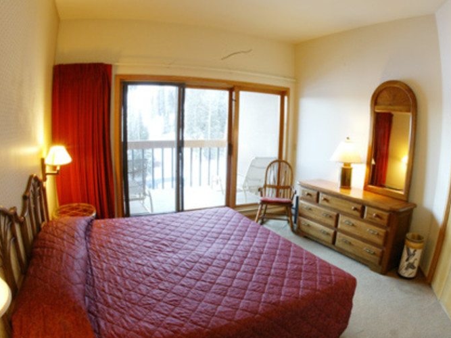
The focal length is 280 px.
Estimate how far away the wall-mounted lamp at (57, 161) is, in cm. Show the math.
Edges: (42, 179), (69, 154)
True size ≈ 34.3 cm
Size in pixels = sqrt((69 - 42)^2 + (179 - 154)^2) = 37 px
Distance = focal length * true size / size in pixels = 280 * 34.3 / 37 = 259.6 cm
